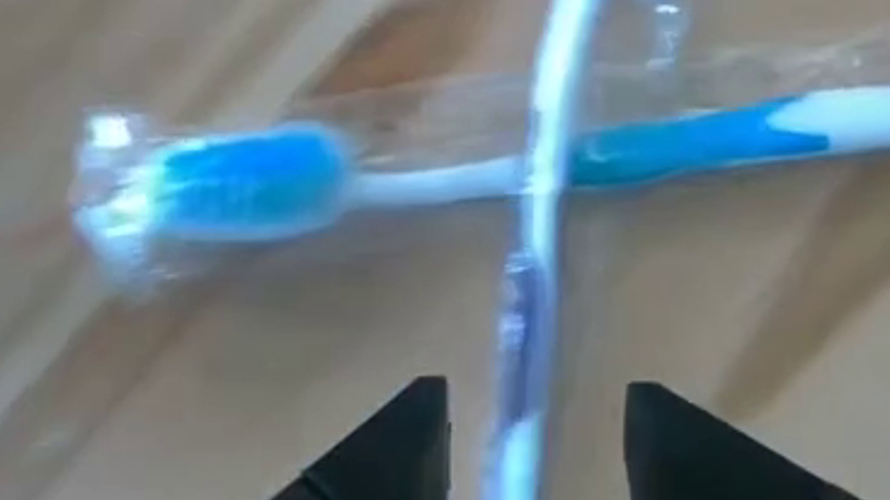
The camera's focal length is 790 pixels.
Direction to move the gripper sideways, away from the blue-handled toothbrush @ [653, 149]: left.
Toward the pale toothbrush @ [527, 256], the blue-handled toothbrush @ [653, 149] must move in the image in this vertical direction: down.
